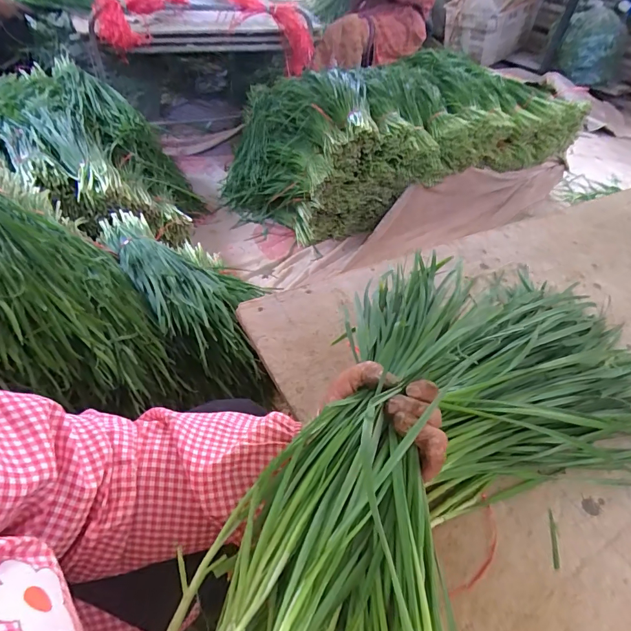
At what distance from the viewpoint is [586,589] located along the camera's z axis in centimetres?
36.4

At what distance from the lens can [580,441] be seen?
1.479 ft

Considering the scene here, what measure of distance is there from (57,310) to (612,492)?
717 millimetres

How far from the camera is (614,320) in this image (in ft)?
2.028

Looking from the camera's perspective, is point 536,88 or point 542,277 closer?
point 542,277

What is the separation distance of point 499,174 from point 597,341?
1002 millimetres

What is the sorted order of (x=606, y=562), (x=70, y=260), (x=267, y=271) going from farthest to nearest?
(x=267, y=271) > (x=70, y=260) > (x=606, y=562)

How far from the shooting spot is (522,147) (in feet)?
4.527

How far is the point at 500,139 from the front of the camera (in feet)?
4.383

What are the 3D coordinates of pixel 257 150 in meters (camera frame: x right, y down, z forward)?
(-0.198, -0.563, 1.405)

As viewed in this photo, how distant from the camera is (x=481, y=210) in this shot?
1426 millimetres

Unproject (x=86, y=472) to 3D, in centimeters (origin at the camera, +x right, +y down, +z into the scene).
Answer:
(-15.6, 10.7, 27.8)

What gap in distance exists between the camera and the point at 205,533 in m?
0.309

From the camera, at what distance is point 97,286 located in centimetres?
67.6

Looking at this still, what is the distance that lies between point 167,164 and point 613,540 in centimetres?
139.8

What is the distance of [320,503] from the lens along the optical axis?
254 mm

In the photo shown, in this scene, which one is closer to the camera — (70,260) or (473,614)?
(473,614)

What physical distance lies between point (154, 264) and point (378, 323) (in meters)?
0.621

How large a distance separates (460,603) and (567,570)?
0.109 meters

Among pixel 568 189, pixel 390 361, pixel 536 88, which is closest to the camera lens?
pixel 390 361

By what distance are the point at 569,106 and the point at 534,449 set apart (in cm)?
135.3

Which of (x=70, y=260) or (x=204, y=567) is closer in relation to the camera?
(x=204, y=567)

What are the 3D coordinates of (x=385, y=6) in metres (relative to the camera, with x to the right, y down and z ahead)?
(0.295, -1.298, 1.739)
